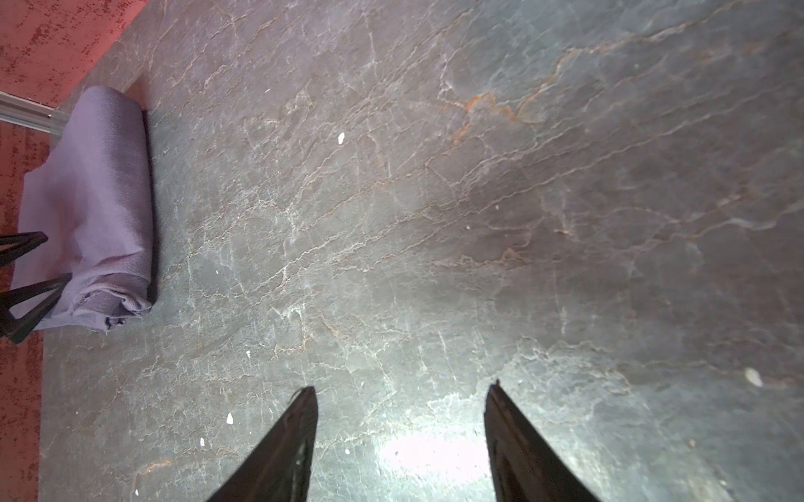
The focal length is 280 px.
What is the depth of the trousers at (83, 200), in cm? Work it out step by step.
Actual size ≈ 26.1 cm
Edge pixels: (80, 325), (87, 89)
Size in the image = √((87 − 80)² + (325 − 89)²) = 236 px
Depth = focal length × actual size ÷ size in the image = 280 × 26.1 ÷ 236 = 31.0 cm
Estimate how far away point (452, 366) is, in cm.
16.0
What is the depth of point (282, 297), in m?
0.227
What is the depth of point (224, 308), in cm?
26.0
